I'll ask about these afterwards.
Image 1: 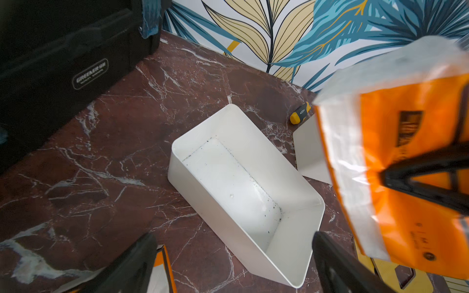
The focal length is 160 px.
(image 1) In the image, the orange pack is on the right.
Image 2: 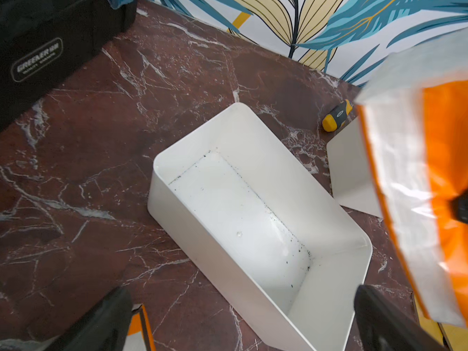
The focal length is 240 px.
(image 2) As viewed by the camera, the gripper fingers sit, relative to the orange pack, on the left.
